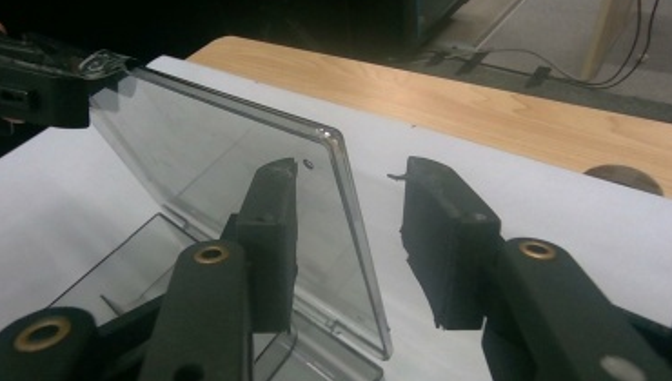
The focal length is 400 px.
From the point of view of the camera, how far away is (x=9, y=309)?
285 mm

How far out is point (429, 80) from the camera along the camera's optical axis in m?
0.42

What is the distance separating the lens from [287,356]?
0.726 feet

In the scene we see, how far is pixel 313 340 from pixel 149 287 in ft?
0.42

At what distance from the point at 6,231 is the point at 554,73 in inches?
62.03

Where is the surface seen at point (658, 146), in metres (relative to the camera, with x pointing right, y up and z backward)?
(0.241, 0.033, -0.303)

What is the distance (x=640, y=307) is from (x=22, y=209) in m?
0.49

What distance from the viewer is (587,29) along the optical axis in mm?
1551

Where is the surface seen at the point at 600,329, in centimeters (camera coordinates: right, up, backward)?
(3.6, -1.9, -5.4)

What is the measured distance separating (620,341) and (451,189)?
41mm

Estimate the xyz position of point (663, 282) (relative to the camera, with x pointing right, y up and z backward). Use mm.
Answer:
(174, -49, -214)

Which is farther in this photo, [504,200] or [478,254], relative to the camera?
[504,200]

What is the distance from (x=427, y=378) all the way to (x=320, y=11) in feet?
4.09

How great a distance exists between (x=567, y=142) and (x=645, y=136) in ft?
0.18

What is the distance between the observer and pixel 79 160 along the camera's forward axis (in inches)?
16.01

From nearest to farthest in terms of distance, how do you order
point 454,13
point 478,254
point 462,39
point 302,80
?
point 478,254 → point 302,80 → point 462,39 → point 454,13

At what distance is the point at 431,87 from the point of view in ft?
1.33

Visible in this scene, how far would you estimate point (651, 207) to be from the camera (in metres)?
0.24

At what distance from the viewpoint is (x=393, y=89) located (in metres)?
0.42

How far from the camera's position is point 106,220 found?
1.093ft

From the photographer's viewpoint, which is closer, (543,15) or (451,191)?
(451,191)

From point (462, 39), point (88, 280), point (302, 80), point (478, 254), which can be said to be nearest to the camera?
point (478, 254)

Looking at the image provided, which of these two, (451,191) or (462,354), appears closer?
(451,191)
